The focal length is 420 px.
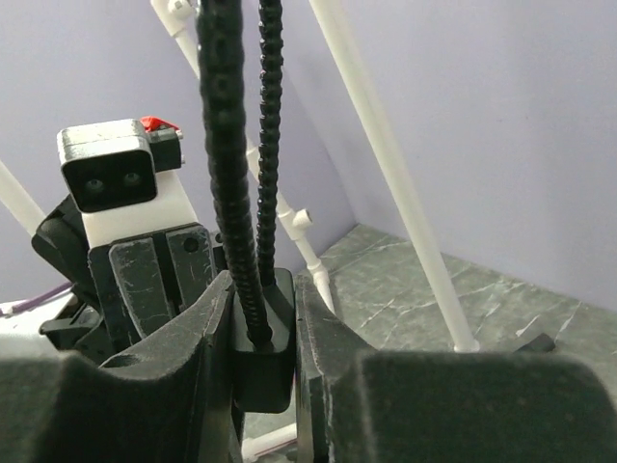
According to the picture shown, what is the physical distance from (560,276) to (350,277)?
394mm

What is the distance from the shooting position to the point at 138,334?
21.4 centimetres

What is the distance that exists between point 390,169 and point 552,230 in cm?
29.2

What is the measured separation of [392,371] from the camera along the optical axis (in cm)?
3.4

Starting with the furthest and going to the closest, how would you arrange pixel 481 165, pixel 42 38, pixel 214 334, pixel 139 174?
pixel 42 38, pixel 481 165, pixel 139 174, pixel 214 334

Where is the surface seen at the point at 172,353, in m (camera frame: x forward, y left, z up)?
(0.076, 0.025, -0.023)

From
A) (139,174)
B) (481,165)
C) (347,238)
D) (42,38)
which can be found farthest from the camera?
(347,238)

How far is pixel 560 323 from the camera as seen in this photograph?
603 mm

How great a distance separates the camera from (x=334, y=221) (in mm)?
1050

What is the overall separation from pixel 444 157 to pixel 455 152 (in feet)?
0.091

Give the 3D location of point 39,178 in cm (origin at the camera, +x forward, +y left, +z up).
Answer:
(72.1, 48.5, 9.5)

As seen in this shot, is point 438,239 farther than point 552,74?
Yes

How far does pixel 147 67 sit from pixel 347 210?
0.561m

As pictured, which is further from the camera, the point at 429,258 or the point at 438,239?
the point at 438,239

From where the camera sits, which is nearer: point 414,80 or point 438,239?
point 414,80

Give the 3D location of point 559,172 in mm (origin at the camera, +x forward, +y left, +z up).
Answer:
(527, -307, 73)

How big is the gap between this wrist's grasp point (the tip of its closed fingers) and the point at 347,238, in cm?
89.0

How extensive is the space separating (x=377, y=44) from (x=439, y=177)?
239 millimetres

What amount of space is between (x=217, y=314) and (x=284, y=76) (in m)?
0.902

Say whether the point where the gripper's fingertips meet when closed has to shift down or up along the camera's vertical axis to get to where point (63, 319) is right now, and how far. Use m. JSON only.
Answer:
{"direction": "down", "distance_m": 0.053}

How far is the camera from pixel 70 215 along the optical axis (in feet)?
0.862

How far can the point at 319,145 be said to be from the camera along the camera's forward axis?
0.981 meters

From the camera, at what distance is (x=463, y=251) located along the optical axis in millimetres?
786

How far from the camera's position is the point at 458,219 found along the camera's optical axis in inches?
29.28

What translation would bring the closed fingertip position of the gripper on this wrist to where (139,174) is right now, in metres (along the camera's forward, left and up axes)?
(0.058, 0.071, 0.047)

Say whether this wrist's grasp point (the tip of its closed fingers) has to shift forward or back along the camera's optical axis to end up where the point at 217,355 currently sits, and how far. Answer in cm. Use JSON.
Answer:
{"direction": "back", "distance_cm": 7.3}

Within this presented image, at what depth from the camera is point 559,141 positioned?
501mm
